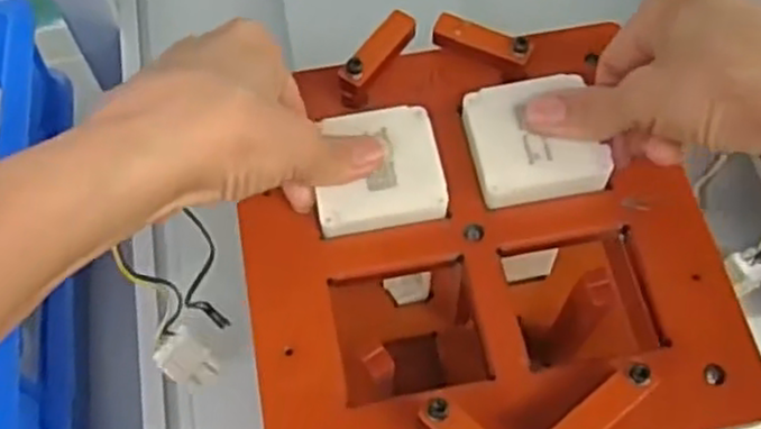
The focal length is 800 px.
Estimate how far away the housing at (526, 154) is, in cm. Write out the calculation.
Edges: (476, 172), (609, 147)
Physical span ≈ 5.7 cm
Span in pixels = √((609 − 476)² + (172 − 147)²) = 135 px
Distance from the camera = focal length × physical span ÷ span in pixels = 800 × 5.7 ÷ 135 = 33.8 cm
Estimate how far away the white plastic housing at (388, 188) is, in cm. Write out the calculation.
Edges: (315, 193), (444, 171)
Physical span ≈ 5.4 cm
Span in pixels = √((444 − 315)² + (193 − 171)²) = 131 px
Distance from the camera = focal length × physical span ÷ span in pixels = 800 × 5.4 ÷ 131 = 33.0 cm
